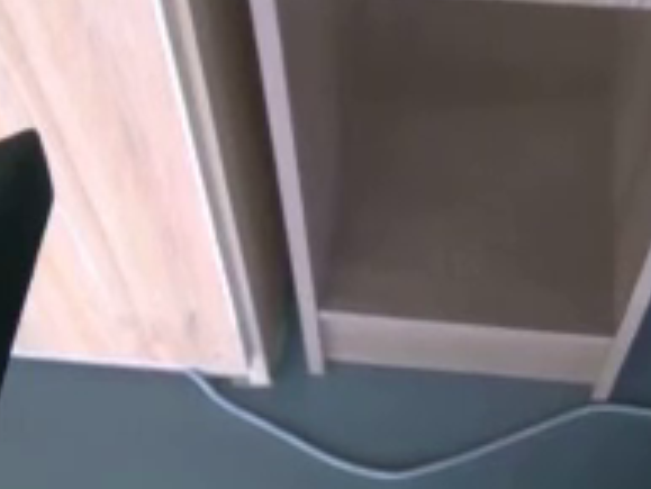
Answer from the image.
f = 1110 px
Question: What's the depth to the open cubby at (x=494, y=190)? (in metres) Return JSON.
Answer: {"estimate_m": 1.067}

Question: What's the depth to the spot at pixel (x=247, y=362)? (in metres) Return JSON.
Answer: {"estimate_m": 1.014}

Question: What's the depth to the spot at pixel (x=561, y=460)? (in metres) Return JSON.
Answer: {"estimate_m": 1.061}

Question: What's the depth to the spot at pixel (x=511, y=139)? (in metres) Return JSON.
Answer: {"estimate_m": 1.097}

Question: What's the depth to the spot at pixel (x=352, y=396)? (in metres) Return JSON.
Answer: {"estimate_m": 1.101}

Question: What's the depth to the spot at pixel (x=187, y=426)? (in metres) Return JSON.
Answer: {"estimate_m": 1.093}

